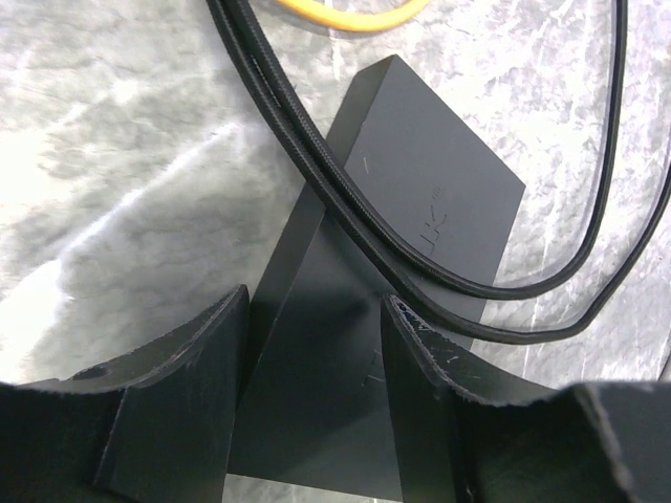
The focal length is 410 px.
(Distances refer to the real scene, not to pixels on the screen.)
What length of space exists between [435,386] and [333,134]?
0.120 meters

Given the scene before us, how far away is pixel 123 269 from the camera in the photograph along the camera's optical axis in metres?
0.132

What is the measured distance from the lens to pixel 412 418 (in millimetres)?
89

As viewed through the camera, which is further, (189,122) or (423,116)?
(423,116)

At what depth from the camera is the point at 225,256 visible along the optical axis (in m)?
0.150

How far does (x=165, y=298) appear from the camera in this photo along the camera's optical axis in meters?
0.140

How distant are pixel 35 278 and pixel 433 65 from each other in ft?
0.616

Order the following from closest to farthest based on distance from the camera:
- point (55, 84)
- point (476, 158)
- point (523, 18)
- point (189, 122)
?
point (55, 84) → point (189, 122) → point (476, 158) → point (523, 18)

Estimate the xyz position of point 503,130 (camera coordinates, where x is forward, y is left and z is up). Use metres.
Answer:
(0.233, -0.097, 0.071)

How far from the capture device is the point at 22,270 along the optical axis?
0.118 m

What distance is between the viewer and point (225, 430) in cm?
11.2

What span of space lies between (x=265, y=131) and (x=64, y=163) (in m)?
0.067

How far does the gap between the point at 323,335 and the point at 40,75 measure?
0.387ft

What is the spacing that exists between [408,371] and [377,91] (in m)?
0.108

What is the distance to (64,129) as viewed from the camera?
12.1 cm

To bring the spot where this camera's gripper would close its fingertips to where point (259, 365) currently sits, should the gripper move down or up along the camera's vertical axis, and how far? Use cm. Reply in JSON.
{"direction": "down", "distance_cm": 1.9}

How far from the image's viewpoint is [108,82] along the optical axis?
0.127m

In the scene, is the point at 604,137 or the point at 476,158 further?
the point at 604,137

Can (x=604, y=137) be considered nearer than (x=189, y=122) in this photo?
No

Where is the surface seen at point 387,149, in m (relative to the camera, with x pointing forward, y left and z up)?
(0.157, -0.020, 0.040)

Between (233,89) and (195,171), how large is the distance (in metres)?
0.033

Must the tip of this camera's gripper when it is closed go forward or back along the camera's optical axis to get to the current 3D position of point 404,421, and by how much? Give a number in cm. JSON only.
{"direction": "back", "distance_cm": 4.9}

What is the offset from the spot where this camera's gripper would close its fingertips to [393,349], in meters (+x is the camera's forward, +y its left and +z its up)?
(-0.032, -0.023, -0.010)

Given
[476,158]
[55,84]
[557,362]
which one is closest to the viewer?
[55,84]

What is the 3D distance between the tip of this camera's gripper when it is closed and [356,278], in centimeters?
1.7

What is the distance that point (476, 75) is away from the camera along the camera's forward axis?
218 millimetres

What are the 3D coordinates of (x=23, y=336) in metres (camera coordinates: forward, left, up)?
(0.119, 0.091, -0.024)
